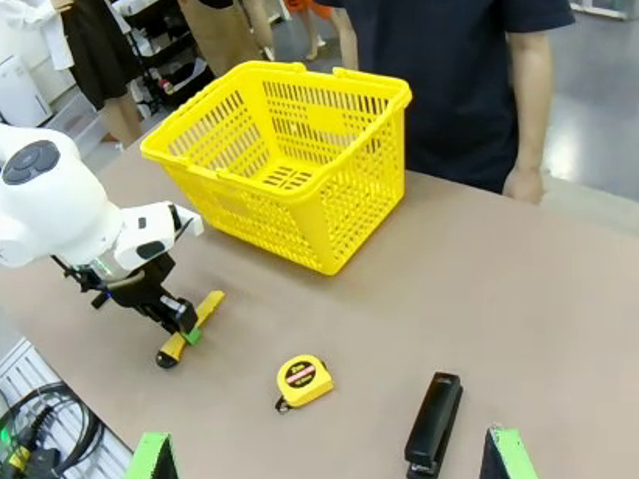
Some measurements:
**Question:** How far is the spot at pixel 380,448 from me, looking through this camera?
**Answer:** 58.9 centimetres

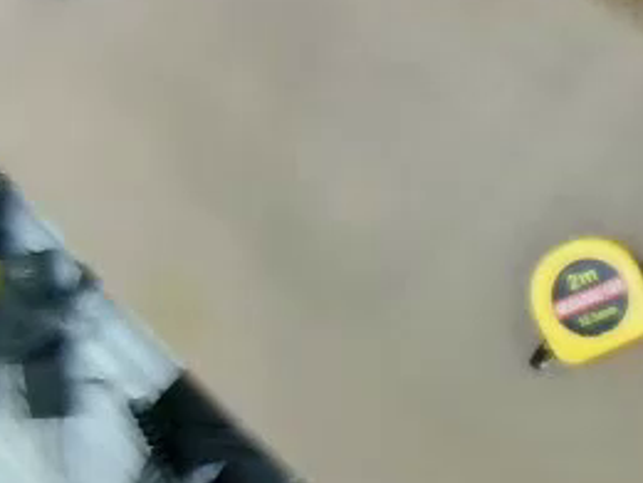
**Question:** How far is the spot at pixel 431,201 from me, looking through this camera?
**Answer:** 47.9 centimetres

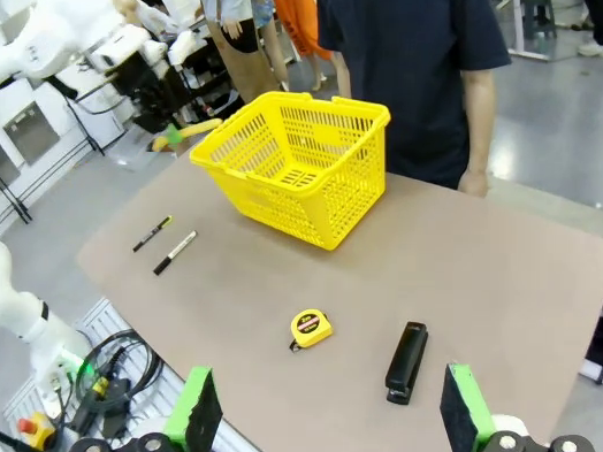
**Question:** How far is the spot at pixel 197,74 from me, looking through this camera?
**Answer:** 315.0 centimetres

